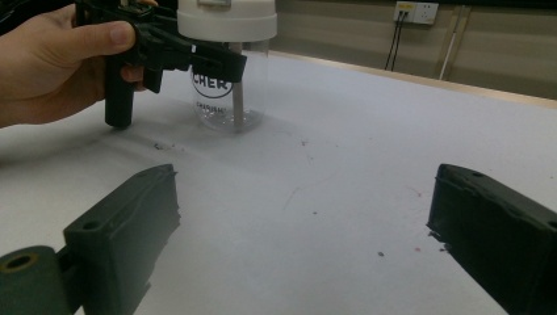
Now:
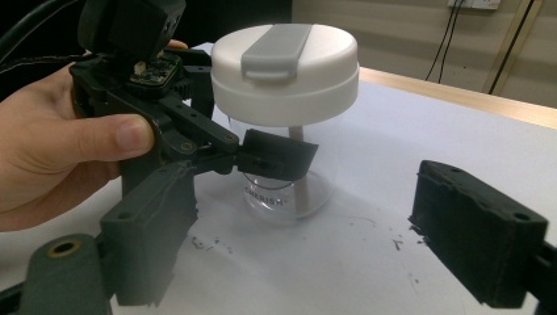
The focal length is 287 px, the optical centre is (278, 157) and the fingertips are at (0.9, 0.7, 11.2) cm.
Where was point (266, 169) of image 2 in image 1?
[210, 68]
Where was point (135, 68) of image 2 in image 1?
[121, 2]
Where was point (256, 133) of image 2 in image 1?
[204, 43]
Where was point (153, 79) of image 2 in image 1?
[134, 9]
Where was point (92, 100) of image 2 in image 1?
[90, 16]
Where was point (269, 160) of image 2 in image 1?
[212, 60]
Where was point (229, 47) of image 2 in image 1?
out of view
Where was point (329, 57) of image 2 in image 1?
out of view
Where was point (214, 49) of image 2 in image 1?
out of view
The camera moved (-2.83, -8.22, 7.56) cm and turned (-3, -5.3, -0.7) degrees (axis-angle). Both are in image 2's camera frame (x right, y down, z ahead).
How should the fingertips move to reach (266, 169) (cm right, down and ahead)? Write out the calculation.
In image 1: (210, 68)
Lens distortion: small
Corrected for the turn = (210, 68) rotated by (3, 5.3, 0.7) degrees = (238, 52)
Disparity in y = 52 - 169 = -117 px
Pixels from centre = 52 - 157 = -105 px
Depth = (focal length * move down - pixels from centre * move ahead) / disparity = (287 * (-8.22) - (-105) * 7.56) / (-117) = (-2359.14 - (-793.8)) / (-117) = -1565.34 / (-117) = 13.4 cm
Right of the camera = (x - centre x) * depth / focal length = (266 - 278) * 13.4 / 287 = -0.6 cm
Down from the camera = (y - centre y) * depth / focal length = (169 - 157) * 13.4 / 287 = 0.6 cm
From the fingertips = (right, down, depth) - fingertips = (-0.6, 0.6, 13.4) - (0.9, 0.7, 11.2) = (-1.5, -0.1, 2.2) cm
Between the fingers? no
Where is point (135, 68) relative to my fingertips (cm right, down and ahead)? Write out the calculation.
In image 1: (121, 2)
Lens distortion: small
Corrected for the turn = (121, 2) rotated by (3, 5.3, 0.7) degrees = (152, -12)
Disparity in y = -12 - 68 = -80 px
Pixels from centre = -12 - 157 = -169 px
Depth = (focal length * move down - pixels from centre * move ahead) / disparity = (287 * (-8.22) - (-169) * 7.56) / (-80) = (-2359.14 - (-1277.64)) / (-80) = -1081.5 / (-80) = 13.5 cm
Right of the camera = (x - centre x) * depth / focal length = (135 - 278) * 13.5 / 287 = -6.7 cm
Down from the camera = (y - centre y) * depth / focal length = (68 - 157) * 13.5 / 287 = -4.2 cm
From the fingertips = (right, down, depth) - fingertips = (-6.7, -4.2, 13.5) - (0.9, 0.7, 11.2) = (-7.6, -4.9, 2.3) cm
Between the fingers? no
